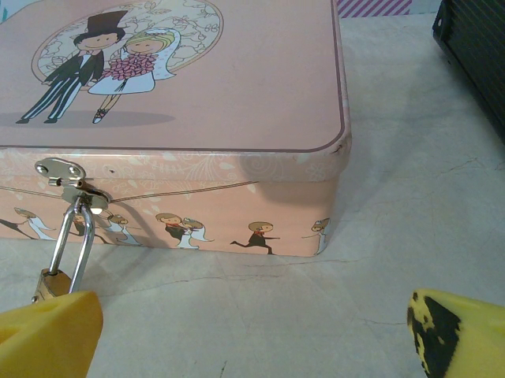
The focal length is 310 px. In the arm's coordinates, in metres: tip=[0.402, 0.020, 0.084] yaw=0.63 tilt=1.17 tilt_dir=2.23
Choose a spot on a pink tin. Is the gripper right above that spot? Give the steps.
Pink tin: at (197, 87)
Spot straight below the gripper: (266, 362)
Gap right in the image ≈ -0.024 m
Gap up in the image ≈ 0.099 m
Image right, in the arm's axes = (cos(yaw), sin(yaw)) = (cos(0.63), sin(0.63)) = (0.808, 0.589)
Image up, in the arm's axes = (-sin(yaw), cos(yaw)) = (-0.589, 0.808)
Move = gap right × image right + gap up × image up = -0.024 × (0.808, 0.589) + 0.099 × (-0.589, 0.808) = (-0.078, 0.066) m
New position = tip + move = (0.402, 0.020) + (-0.078, 0.066) = (0.324, 0.086) m
Length of the move = √((-0.078)² + 0.066²) = 0.102 m
Lined up (within 0.02 m)? 0.102 ≥ 0.02, so no
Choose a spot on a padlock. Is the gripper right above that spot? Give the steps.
Padlock: at (46, 283)
Spot straight below the gripper: (266, 362)
Gap right in the image ≈ -0.110 m
Gap up in the image ≈ 0.033 m
Image right, in the arm's axes = (cos(yaw), sin(yaw)) = (cos(0.63), sin(0.63)) = (0.808, 0.589)
Image up, in the arm's axes = (-sin(yaw), cos(yaw)) = (-0.589, 0.808)
Move = gap right × image right + gap up × image up = -0.110 × (0.808, 0.589) + 0.033 × (-0.589, 0.808) = (-0.108, -0.038) m
New position = tip + move = (0.402, 0.020) + (-0.108, -0.038) = (0.294, -0.018) m
Length of the move = √((-0.108)² + (-0.038)²) = 0.114 m
Lined up (within 0.02 m)? 0.114 ≥ 0.02, so no
